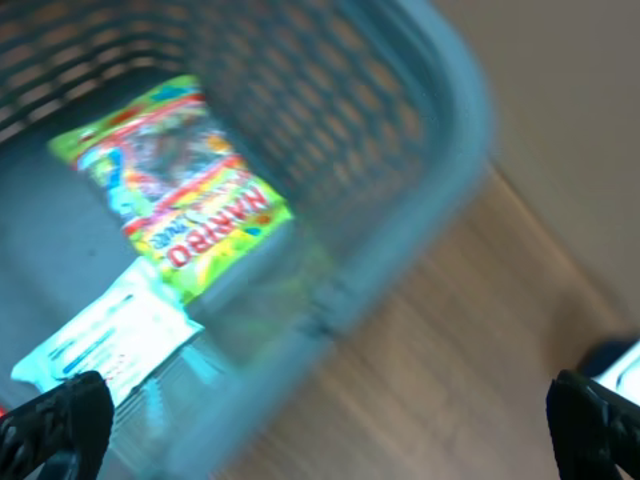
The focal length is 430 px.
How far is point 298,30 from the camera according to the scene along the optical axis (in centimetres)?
29.4

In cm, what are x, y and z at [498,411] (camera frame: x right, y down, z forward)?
(21.9, 21.1, 52.3)

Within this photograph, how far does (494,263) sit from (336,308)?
17.51 inches

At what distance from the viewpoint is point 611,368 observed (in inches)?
20.18

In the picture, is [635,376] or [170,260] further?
[635,376]

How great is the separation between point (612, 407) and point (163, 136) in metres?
0.399

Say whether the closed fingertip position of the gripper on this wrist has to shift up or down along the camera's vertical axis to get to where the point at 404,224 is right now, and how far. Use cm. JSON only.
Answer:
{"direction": "up", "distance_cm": 4.1}

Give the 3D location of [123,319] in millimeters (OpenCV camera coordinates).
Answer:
(-163, 66, 363)

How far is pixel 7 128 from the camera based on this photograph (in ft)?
1.174

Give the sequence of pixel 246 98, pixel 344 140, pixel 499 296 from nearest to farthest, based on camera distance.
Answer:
pixel 344 140, pixel 246 98, pixel 499 296

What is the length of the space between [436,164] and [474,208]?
376 mm

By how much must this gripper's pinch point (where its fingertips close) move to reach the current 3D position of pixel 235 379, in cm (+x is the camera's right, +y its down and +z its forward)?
(-3.7, 2.4, 8.5)

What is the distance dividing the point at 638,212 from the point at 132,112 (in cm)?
56.3

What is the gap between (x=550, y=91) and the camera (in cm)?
47.9

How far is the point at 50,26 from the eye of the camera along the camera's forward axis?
31.6 cm

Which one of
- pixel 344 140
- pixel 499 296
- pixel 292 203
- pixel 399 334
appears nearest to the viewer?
pixel 344 140

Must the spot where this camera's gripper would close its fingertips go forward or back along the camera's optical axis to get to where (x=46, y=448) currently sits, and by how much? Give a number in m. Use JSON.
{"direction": "back", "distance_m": 0.019}

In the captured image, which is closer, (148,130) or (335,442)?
(148,130)

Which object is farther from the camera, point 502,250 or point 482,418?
point 502,250

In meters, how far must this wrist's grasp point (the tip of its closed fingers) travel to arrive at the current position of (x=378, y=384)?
0.412

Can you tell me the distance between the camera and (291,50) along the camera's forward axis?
31.1cm

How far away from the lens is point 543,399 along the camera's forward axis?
547 mm

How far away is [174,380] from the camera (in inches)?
14.90

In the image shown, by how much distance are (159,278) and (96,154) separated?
0.121 metres

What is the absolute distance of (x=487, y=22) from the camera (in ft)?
1.568

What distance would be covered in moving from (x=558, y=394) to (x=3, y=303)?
411mm

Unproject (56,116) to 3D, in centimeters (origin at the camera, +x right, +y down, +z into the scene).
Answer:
(-23.3, -11.0, 38.9)
